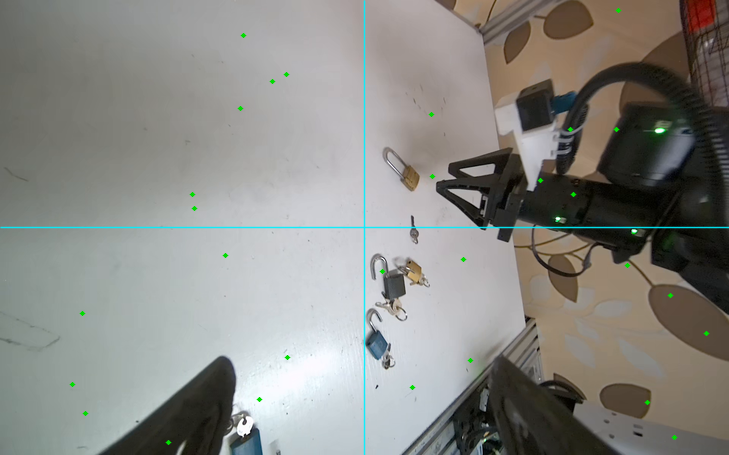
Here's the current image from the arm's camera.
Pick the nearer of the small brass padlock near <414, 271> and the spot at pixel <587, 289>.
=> The small brass padlock near <414, 271>.
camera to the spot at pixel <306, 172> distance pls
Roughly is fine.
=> 12 inches.
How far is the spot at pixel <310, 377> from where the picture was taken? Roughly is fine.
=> 11 inches.
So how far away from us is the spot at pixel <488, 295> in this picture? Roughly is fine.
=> 21 inches.
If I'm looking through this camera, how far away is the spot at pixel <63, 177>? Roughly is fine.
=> 7 inches.
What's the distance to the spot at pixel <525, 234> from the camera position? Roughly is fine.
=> 27 inches.
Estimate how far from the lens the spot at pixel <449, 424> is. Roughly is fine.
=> 16 inches.
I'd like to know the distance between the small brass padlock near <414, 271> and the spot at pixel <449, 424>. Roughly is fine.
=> 10 inches.
